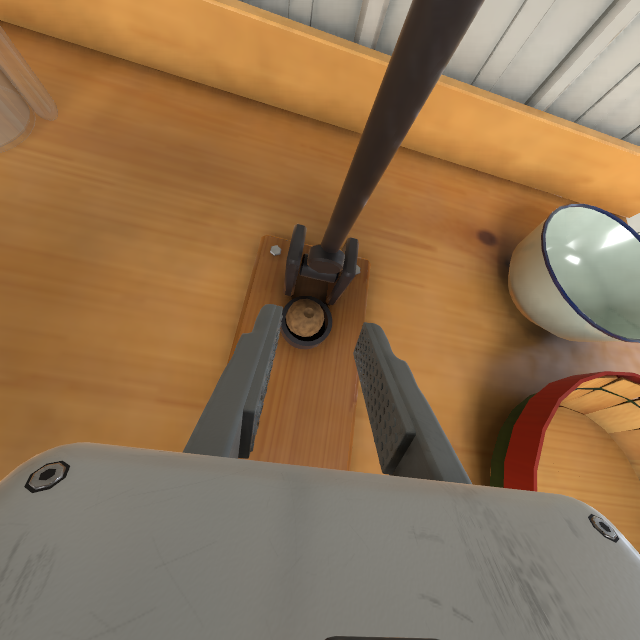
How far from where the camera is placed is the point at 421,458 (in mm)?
69

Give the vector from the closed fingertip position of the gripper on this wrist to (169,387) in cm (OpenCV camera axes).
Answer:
(-13.1, 5.8, 6.7)

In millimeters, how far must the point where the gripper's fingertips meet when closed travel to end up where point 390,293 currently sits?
161

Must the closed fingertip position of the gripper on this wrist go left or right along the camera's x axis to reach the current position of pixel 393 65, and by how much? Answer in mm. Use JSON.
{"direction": "right", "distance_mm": 16}

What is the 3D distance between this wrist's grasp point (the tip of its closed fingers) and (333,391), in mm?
96

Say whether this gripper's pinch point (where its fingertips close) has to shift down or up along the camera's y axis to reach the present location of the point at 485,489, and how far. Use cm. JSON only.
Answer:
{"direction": "down", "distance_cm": 3.3}

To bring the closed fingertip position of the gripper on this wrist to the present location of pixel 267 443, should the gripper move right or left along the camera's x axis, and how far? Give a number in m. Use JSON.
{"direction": "left", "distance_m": 0.042}

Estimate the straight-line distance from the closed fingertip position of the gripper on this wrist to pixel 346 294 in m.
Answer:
0.109

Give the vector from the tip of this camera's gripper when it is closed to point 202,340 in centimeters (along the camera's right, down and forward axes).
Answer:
(-11.0, 1.8, 8.3)

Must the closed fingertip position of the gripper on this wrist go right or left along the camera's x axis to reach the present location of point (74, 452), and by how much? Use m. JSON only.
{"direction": "left", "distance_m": 0.038}

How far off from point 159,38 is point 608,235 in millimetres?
576

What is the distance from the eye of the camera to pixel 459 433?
249 mm

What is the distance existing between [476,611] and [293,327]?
176mm

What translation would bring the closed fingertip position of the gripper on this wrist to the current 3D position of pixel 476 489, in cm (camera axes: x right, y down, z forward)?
(3.1, 3.3, -9.8)

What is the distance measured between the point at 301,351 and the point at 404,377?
13.7cm

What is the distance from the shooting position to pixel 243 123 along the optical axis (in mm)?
312

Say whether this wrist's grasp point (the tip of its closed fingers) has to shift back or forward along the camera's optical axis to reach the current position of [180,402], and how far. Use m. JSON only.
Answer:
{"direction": "forward", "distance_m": 0.065}

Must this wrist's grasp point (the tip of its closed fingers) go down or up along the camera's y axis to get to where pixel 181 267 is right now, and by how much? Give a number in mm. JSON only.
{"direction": "up", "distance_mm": 54}

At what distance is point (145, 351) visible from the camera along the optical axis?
0.714ft

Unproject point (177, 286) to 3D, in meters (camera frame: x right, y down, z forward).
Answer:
(-0.139, -0.033, 0.239)
